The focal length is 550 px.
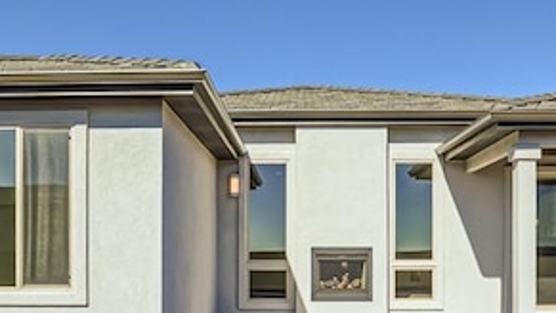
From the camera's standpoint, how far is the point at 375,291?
8747 millimetres

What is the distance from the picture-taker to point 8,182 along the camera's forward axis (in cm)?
549

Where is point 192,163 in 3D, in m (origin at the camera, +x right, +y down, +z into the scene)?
(-1.09, 0.10, 7.11)

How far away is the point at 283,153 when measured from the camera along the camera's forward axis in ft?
30.0

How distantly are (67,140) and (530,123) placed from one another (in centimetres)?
531

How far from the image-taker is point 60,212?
543cm

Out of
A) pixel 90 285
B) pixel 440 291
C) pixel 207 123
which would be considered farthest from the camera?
pixel 440 291

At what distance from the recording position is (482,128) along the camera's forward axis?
23.5ft

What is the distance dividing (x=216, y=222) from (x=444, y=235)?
3.71 meters

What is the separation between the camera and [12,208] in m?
5.44

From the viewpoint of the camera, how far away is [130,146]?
5.45m

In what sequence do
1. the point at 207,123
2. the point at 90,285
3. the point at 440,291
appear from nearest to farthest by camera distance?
the point at 90,285, the point at 207,123, the point at 440,291

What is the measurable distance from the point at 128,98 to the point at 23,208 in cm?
151

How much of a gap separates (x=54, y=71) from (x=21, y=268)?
1939mm

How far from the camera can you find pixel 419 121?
9130mm

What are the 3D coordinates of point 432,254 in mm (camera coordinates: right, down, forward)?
(2536, 1623, 8937)

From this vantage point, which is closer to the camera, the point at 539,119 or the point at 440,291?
the point at 539,119

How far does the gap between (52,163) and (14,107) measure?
26.0 inches

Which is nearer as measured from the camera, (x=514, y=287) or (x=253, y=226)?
(x=514, y=287)

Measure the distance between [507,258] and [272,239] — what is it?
3809mm

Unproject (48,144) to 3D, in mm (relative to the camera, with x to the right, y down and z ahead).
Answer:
(-2257, -108, 5529)

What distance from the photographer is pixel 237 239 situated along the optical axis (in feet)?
29.5

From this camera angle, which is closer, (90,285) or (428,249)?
(90,285)
